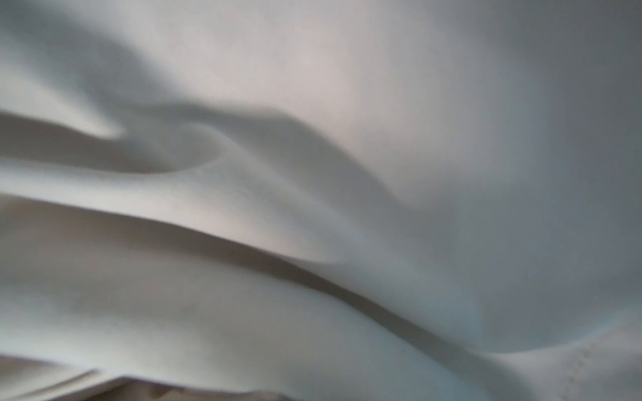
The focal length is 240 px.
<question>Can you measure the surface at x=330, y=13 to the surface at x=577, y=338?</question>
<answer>13.5 cm</answer>
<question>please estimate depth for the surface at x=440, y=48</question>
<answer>9.1 cm</answer>
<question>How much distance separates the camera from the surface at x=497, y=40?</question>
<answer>8.9 cm</answer>
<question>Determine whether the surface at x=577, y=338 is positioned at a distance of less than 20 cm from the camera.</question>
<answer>yes</answer>
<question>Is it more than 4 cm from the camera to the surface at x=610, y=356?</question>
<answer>yes</answer>
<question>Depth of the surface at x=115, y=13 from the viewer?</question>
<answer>8.3 cm</answer>
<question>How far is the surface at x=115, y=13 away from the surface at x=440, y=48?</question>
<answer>11.2 cm</answer>
